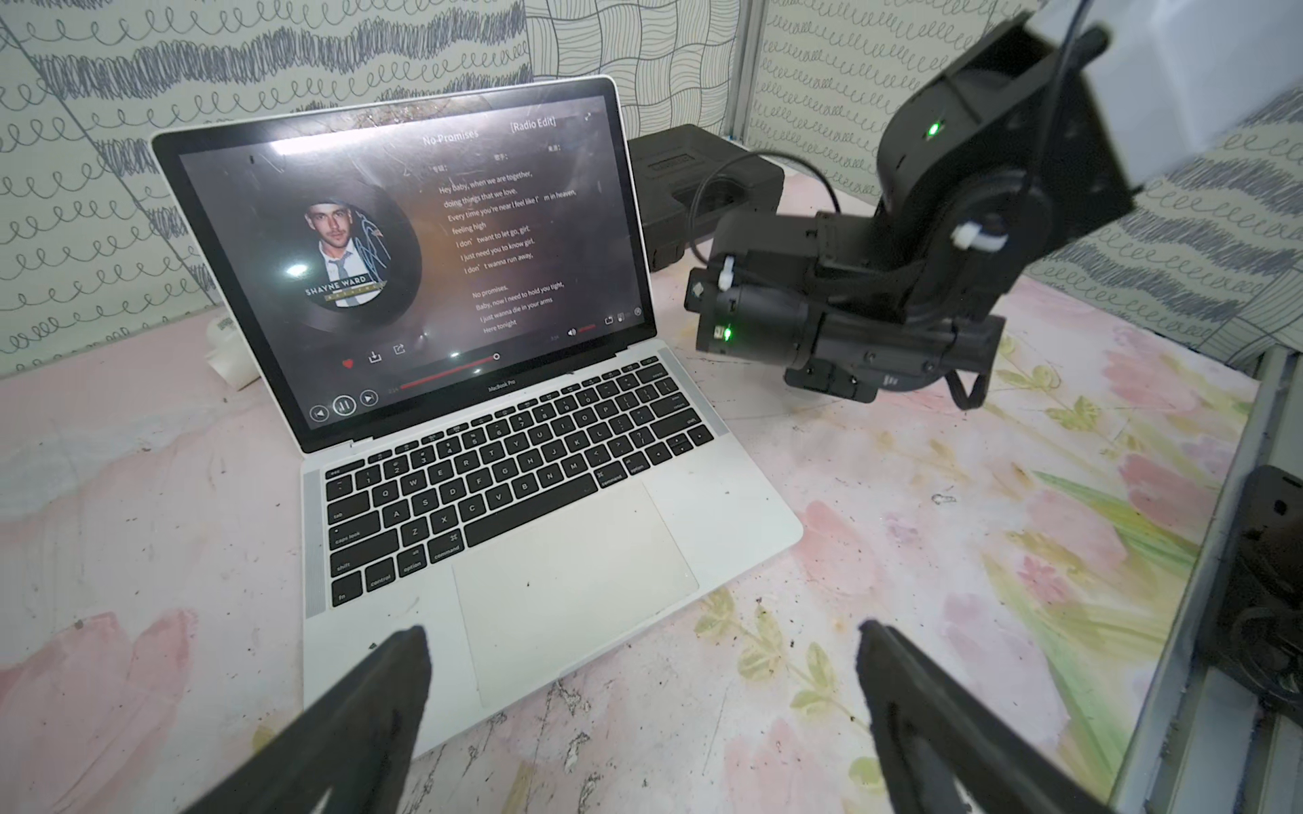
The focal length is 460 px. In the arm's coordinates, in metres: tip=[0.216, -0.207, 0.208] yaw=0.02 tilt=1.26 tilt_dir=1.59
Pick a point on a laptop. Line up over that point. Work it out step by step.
Laptop: pixel (536, 493)
Where the gripper would land: (645, 790)
Offset right in the image ≈ -0.076 m
Offset up in the image ≈ 0.156 m
Image right, in the arm's axes = (cos(yaw), sin(yaw)) = (cos(0.02), sin(0.02)) = (1.000, 0.020)
Image up, in the arm's axes = (-sin(yaw), cos(yaw)) = (-0.020, 1.000)
Move = offset right × image right + offset up × image up = -0.076 × (1.000, 0.020) + 0.156 × (-0.020, 1.000) = (-0.079, 0.154) m
New position = tip + move = (0.216, -0.207) + (-0.079, 0.154) = (0.137, -0.053) m
Length of the move = √((-0.079)² + 0.154²) = 0.173 m
Already lined up (within 0.02 m)? 0.173 ≥ 0.02, so no
